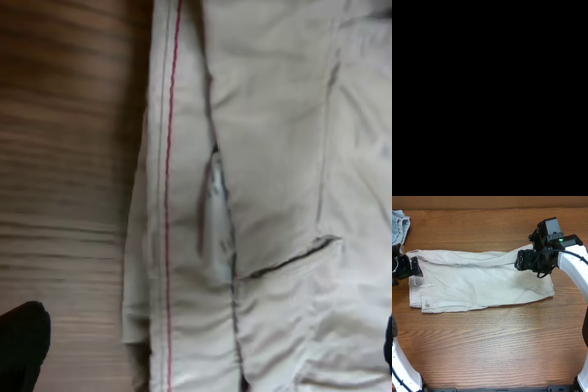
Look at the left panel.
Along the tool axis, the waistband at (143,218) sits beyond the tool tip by 7 cm.
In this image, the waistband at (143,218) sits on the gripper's left.
